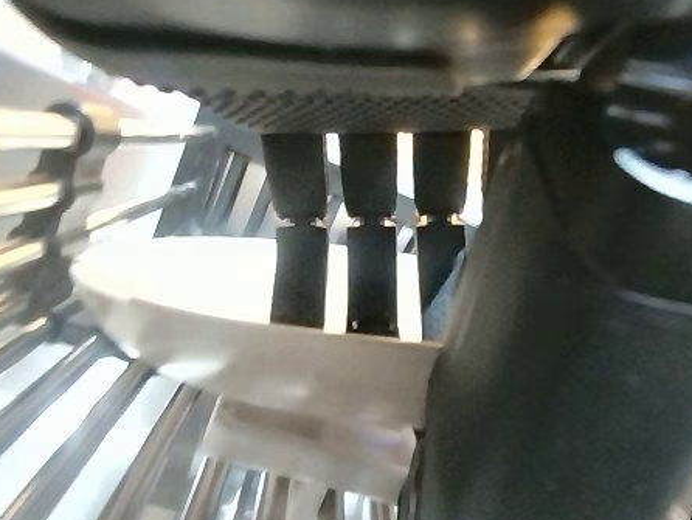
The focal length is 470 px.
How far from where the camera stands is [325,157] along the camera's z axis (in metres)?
0.128

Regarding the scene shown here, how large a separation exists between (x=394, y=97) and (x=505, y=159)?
2.2 centimetres

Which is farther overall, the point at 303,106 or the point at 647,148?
the point at 303,106

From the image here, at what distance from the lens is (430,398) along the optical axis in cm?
7.2

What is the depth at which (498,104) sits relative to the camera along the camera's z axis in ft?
0.235

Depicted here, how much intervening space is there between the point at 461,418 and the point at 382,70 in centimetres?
4.7

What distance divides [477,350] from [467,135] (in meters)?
0.073

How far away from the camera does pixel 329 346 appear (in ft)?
0.301

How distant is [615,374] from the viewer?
0.162 ft

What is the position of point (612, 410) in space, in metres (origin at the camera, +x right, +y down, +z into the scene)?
(0.031, 0.017, 0.051)

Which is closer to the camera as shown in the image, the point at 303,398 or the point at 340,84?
the point at 340,84

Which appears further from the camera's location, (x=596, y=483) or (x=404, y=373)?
(x=404, y=373)

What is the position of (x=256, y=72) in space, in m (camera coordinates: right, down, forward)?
(-0.012, -0.025, 0.066)

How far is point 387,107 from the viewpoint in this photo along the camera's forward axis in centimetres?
7.9

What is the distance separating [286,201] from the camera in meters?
0.136

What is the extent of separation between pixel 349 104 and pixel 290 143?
4.5cm

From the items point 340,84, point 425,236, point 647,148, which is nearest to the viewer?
point 647,148

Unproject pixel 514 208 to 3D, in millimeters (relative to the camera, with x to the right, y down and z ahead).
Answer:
(20, -6, 55)

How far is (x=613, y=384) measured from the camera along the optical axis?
0.163 feet

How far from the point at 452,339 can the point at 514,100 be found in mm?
36

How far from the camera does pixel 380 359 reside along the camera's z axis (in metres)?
0.088

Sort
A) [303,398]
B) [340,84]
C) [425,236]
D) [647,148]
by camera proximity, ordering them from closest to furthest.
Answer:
[647,148]
[340,84]
[303,398]
[425,236]
